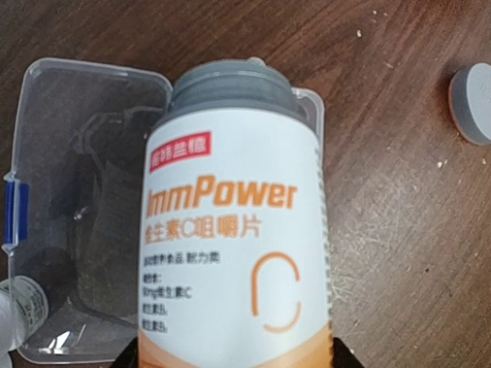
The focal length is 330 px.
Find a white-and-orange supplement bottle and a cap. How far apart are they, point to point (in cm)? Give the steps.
White-and-orange supplement bottle: pixel (236, 330), depth: about 6.0 cm
Cap: pixel (479, 95), depth: about 15.4 cm
Gap across the image: about 17.1 cm
Depth gap = 15.4 - 6.0 = 9.4 cm
Straight-line distance = sqrt(gap across the image^2 + depth gap^2) = sqrt(17.1^2 + 9.4^2) = 19.5 cm
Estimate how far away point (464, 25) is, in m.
0.174
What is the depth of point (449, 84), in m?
0.169
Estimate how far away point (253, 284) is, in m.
0.063
